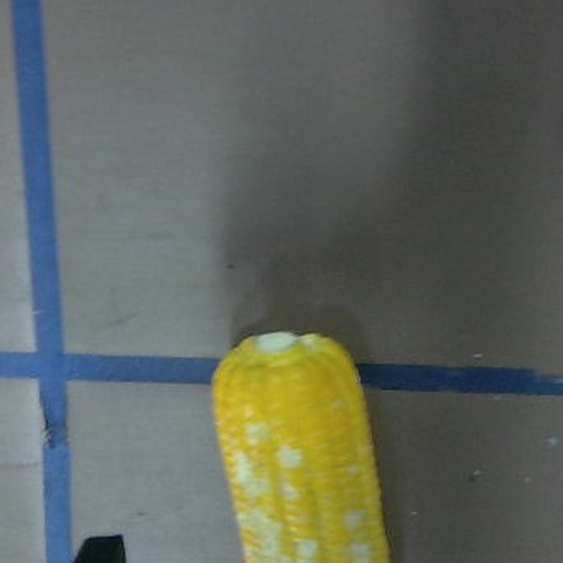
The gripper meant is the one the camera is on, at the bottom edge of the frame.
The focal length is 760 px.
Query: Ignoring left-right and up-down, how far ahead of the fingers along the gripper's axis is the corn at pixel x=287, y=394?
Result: around 7 cm
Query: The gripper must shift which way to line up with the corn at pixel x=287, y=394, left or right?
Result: left
